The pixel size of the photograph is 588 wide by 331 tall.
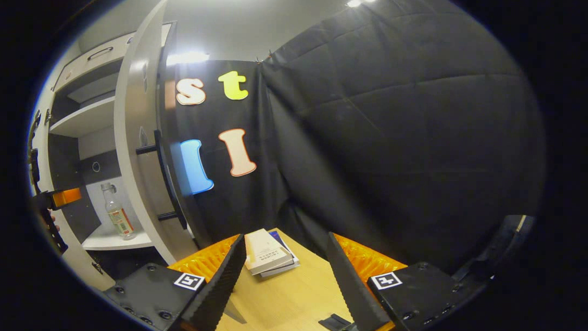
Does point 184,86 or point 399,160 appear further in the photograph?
point 184,86

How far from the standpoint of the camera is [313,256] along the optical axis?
63.6 centimetres

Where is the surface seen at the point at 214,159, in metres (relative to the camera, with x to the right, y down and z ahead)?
(-0.439, -0.036, 0.877)

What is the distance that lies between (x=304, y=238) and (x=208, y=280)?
112.3 cm

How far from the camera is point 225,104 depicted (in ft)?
3.156

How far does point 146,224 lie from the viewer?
0.124 meters

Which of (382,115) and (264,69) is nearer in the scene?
(382,115)

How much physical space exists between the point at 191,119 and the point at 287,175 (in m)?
0.680

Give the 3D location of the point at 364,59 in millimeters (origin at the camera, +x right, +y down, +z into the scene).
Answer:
(300, -493, 542)

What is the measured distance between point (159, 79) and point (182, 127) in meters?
0.566

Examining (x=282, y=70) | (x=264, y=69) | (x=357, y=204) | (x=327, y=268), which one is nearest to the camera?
(x=327, y=268)

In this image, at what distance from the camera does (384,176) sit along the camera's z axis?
618 millimetres

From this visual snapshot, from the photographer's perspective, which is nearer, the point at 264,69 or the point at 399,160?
the point at 399,160

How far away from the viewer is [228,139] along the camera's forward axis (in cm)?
94.7

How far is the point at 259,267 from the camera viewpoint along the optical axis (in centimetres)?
50.4

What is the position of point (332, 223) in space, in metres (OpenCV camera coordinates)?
(0.214, 0.361, 0.881)

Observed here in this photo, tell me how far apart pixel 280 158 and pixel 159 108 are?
2.691ft

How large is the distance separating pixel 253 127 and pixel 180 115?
0.472 m

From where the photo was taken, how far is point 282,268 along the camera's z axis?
1.852ft

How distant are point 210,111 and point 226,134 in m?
0.194

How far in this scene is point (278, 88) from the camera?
1.004m

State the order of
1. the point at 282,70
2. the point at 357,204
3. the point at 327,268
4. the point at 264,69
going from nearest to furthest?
the point at 327,268 < the point at 357,204 < the point at 282,70 < the point at 264,69

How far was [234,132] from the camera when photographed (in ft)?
3.200
